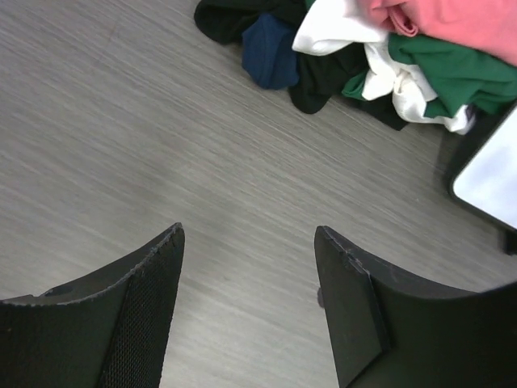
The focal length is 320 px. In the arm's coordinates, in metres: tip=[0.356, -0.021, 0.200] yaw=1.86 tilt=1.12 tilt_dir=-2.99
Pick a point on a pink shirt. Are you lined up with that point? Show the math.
Pink shirt: at (481, 24)
Going straight down, the gripper lands at: (204, 253)
Gap right in the image ≈ 0.218 m
Gap up in the image ≈ 0.193 m
Image right, in the arm's axes = (cos(yaw), sin(yaw)) = (cos(1.86), sin(1.86)) = (-0.285, 0.958)
Image up, in the arm's axes = (-sin(yaw), cos(yaw)) = (-0.958, -0.285)
Move = gap right · image right + gap up · image up = 0.218 · (-0.285, 0.958) + 0.193 · (-0.958, -0.285) = (-0.247, 0.154) m
Goal = tip + move = (0.356, -0.021) + (-0.247, 0.154) = (0.109, 0.133) m
Length of the move = √((-0.247)² + 0.154²) = 0.291 m
Lined up (within 0.02 m)? 0.291 ≥ 0.02, so no
